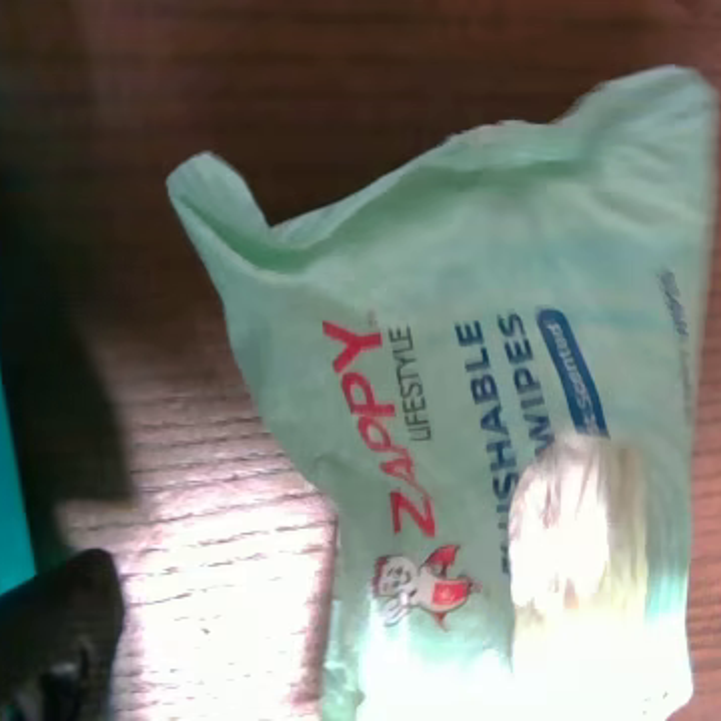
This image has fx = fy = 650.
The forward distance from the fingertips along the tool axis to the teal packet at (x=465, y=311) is 0.5 cm.
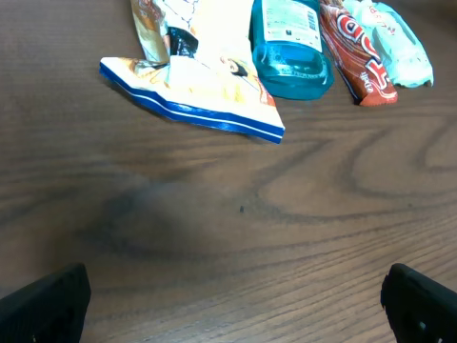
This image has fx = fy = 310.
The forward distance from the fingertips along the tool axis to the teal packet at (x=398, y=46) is 29.8 cm.
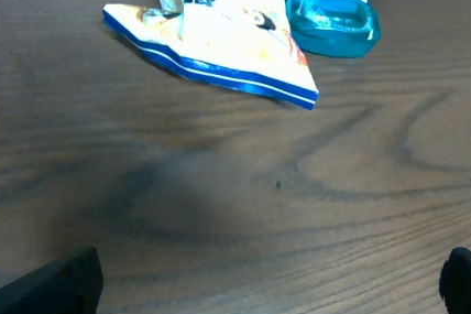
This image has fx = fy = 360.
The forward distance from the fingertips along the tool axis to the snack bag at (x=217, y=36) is 15.3 cm.
